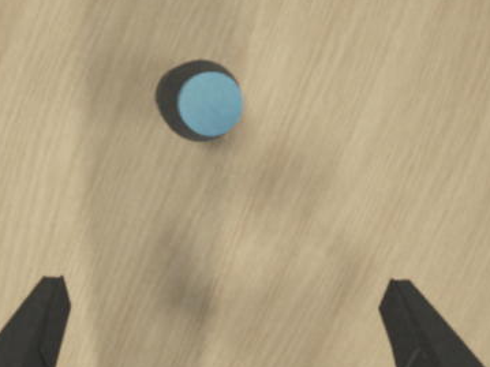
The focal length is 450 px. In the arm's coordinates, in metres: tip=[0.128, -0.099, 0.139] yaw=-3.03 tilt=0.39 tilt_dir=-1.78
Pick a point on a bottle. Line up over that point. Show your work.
Bottle: at (199, 100)
Spot straight below the gripper: (174, 165)
Gap right in the image ~ 0.003 m
Gap up in the image ~ 0.053 m
Image right, in the arm's axes = (cos(yaw), sin(yaw)) = (cos(-3.03), sin(-3.03)) = (-0.994, -0.111)
Image up, in the arm's axes = (-sin(yaw), cos(yaw)) = (0.111, -0.994)
Move = gap right * image right + gap up * image up = 0.003 * (-0.994, -0.111) + 0.053 * (0.111, -0.994) = (0.003, -0.053) m
Goal = tip + move = (0.128, -0.099) + (0.003, -0.053) = (0.131, -0.152) m
Length of the move = sqrt(0.003**2 + (-0.053)**2) = 0.053 m
Lined up before the move (within 0.02 m)? 0.053 >= 0.02, so no
